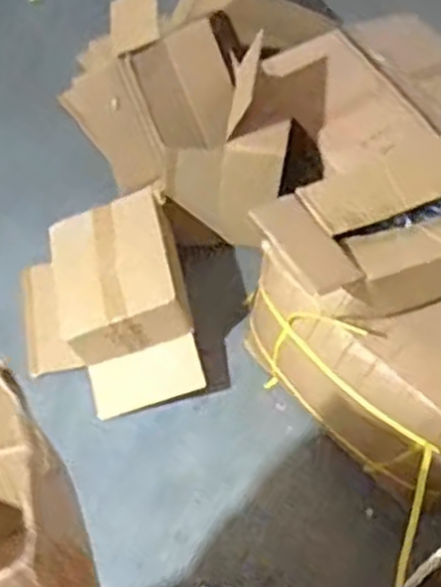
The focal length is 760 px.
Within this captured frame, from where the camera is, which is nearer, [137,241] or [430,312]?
[430,312]

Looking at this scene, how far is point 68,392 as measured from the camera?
1512mm

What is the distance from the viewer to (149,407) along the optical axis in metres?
1.530

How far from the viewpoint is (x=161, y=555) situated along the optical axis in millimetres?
1345

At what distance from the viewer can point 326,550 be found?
4.565 ft

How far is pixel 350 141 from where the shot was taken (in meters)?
1.683

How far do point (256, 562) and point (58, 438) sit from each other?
1.500 feet

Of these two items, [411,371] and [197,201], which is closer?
[411,371]

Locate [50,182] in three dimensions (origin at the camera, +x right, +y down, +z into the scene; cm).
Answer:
(-47.4, -30.7, 211.3)

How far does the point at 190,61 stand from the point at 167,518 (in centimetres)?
97.8

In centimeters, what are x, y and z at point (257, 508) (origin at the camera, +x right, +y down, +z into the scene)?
(6.8, 40.4, 141.8)

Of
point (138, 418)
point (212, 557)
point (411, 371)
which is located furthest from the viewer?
point (138, 418)

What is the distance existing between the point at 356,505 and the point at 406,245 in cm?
50.0

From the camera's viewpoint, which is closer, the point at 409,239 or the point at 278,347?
the point at 409,239

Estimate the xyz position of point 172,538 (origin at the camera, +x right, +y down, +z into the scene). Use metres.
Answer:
(-0.088, 0.452, 1.375)

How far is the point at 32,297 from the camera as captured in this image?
1.647 m

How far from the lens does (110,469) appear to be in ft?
4.810

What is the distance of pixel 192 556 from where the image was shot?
137.1 cm

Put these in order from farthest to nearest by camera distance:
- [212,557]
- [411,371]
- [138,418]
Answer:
[138,418] → [212,557] → [411,371]

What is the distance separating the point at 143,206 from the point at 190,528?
653mm

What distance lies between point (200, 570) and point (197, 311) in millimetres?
606

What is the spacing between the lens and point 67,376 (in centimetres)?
151.3

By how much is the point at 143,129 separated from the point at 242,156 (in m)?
0.319
